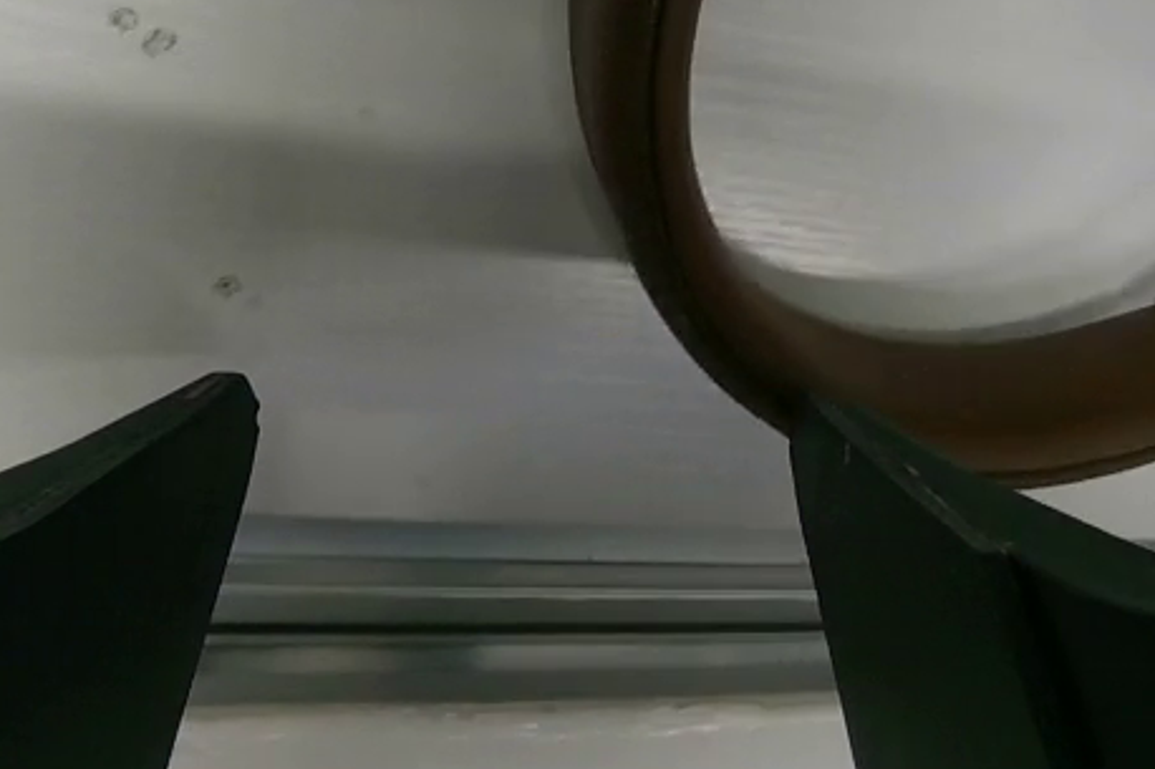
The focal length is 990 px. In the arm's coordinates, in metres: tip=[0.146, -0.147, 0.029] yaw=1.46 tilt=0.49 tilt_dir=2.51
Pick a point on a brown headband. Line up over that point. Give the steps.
Brown headband: pixel (1103, 397)
Spot straight below the gripper: (490, 334)
Offset right in the image ≈ 0.106 m
Offset up in the image ≈ -0.013 m
Image right, in the arm's axes = (cos(yaw), sin(yaw)) = (cos(1.46), sin(1.46)) = (0.111, 0.994)
Image up, in the arm's axes = (-sin(yaw), cos(yaw)) = (-0.994, 0.111)
Move = offset right * image right + offset up * image up = 0.106 * (0.111, 0.994) + (-0.013) * (-0.994, 0.111) = (0.025, 0.104) m
Target = tip + move = (0.146, -0.147) + (0.025, 0.104) = (0.171, -0.043) m
Distance to move = sqrt(0.025^2 + 0.104^2) = 0.107 m
Lined up before moving (within 0.02 m)? 0.107 >= 0.02, so no
